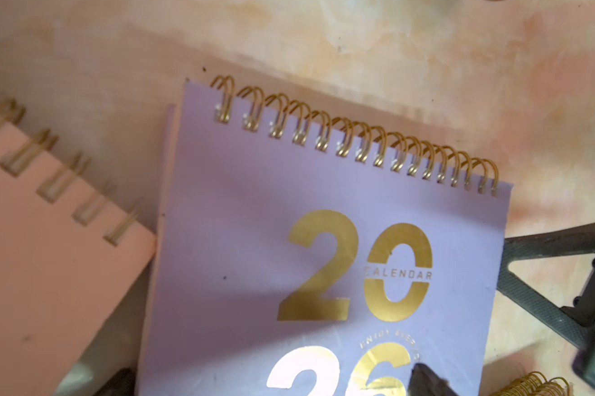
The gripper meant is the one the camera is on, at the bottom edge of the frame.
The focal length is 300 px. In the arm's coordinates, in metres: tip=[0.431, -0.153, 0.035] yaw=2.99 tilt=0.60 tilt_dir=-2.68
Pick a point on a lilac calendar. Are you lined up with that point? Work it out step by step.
Lilac calendar: at (332, 226)
Spot straight below the gripper: (261, 370)
Offset right in the image ≈ 0.027 m
Offset up in the image ≈ 0.043 m
Image right, in the arm's axes = (cos(yaw), sin(yaw)) = (cos(2.99), sin(2.99)) = (-0.989, 0.151)
Image up, in the arm's axes = (-sin(yaw), cos(yaw)) = (-0.151, -0.989)
Move = offset right × image right + offset up × image up = 0.027 × (-0.989, 0.151) + 0.043 × (-0.151, -0.989) = (-0.033, -0.038) m
New position = tip + move = (0.431, -0.153) + (-0.033, -0.038) = (0.398, -0.191) m
Length of the move = √((-0.033)² + (-0.038)²) = 0.050 m
Lined up (within 0.02 m)? 0.050 ≥ 0.02, so no
